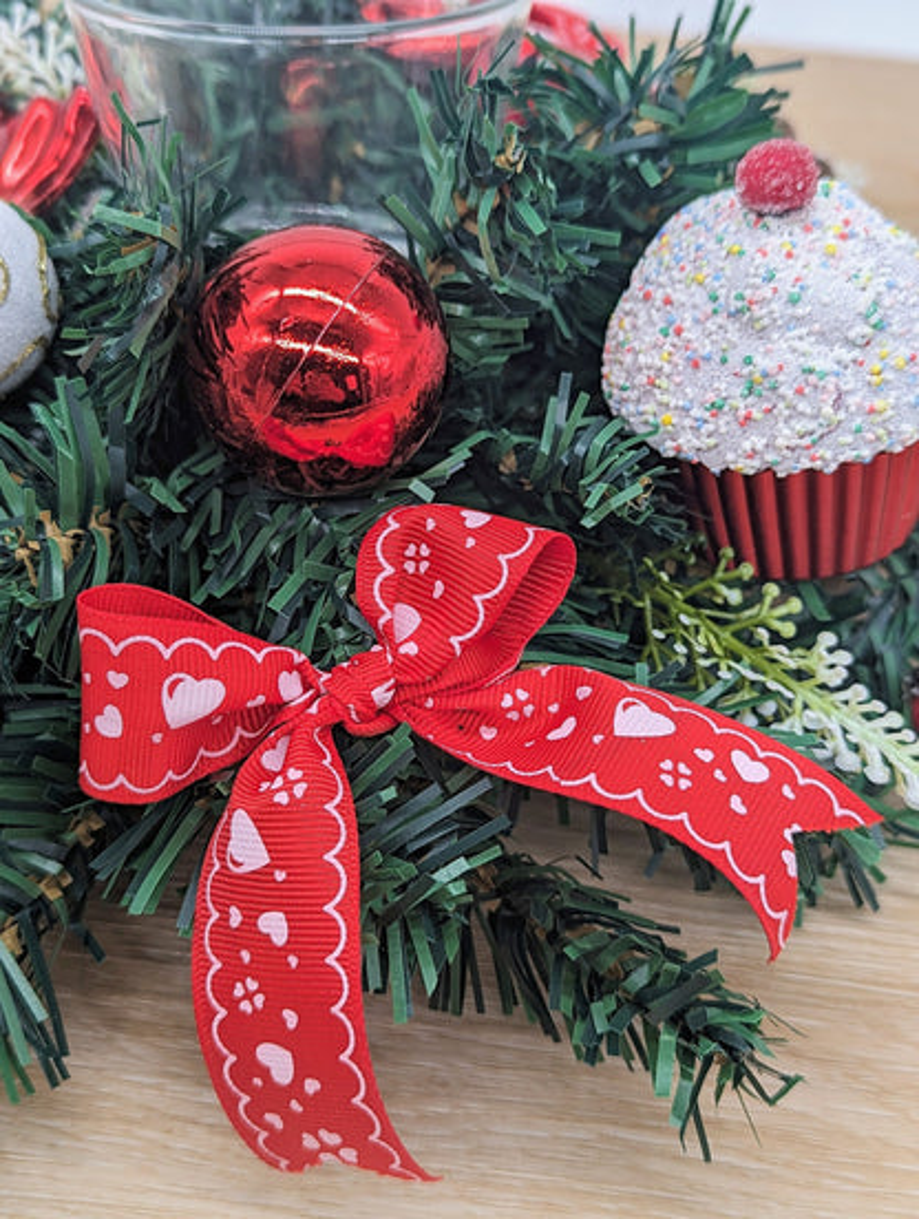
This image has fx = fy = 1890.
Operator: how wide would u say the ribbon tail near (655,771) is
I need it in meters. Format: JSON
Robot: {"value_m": 0.022}
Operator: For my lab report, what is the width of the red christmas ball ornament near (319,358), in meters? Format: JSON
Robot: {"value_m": 0.048}
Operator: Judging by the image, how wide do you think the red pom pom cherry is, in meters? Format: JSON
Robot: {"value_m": 0.016}
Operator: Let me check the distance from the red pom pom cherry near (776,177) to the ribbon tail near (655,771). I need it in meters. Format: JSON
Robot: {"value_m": 0.115}
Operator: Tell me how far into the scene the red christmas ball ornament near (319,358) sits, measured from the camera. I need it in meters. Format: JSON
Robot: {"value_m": 0.328}
